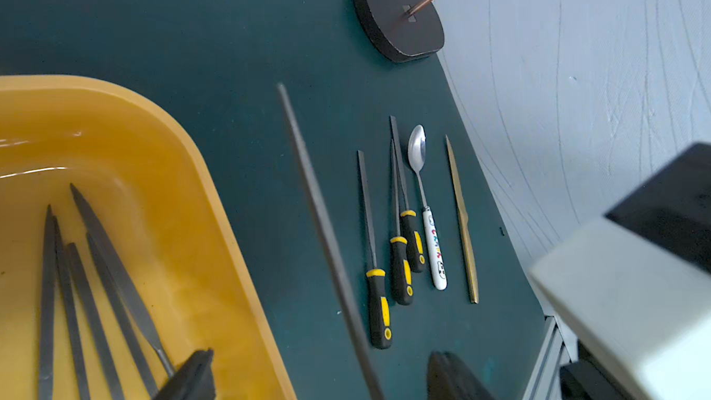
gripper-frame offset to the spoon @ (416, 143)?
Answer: right: 10.7 centimeters / down: 7.0 centimeters / forward: 32.8 centimeters
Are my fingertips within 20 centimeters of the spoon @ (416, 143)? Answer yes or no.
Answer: no
